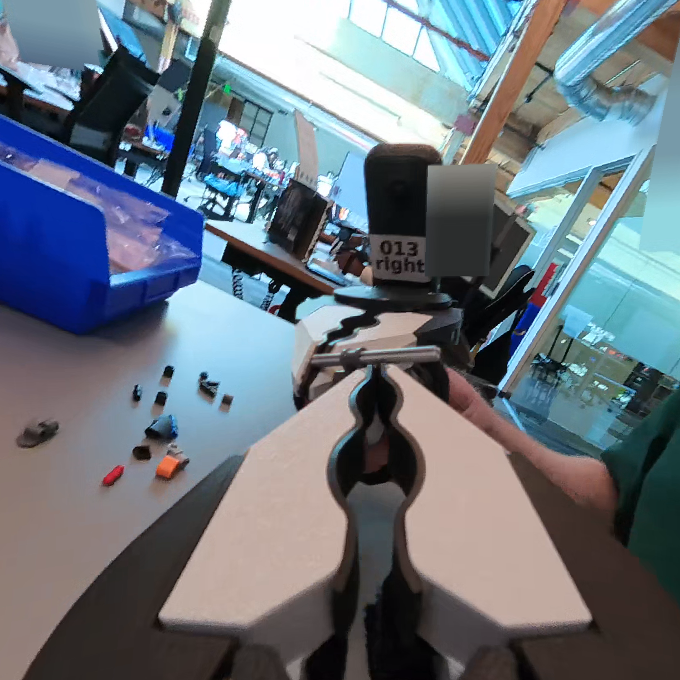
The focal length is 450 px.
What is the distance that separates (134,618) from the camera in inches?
2.39

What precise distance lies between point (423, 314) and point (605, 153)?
5.096 m

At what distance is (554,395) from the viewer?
423.0 centimetres

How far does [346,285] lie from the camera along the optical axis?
1802mm

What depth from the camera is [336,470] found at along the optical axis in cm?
9.0

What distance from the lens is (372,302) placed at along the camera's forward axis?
262 mm

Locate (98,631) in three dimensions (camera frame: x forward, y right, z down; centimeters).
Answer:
(5.9, -3.3, 4.1)

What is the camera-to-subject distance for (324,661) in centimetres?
18.1

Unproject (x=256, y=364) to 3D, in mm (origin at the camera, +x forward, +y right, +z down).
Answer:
(482, -84, 31)

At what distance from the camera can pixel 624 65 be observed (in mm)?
4264

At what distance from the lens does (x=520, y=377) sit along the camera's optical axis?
14.089 ft

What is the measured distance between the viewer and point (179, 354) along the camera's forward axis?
42.7 cm

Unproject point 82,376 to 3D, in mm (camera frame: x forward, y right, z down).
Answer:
(329, -176, 30)
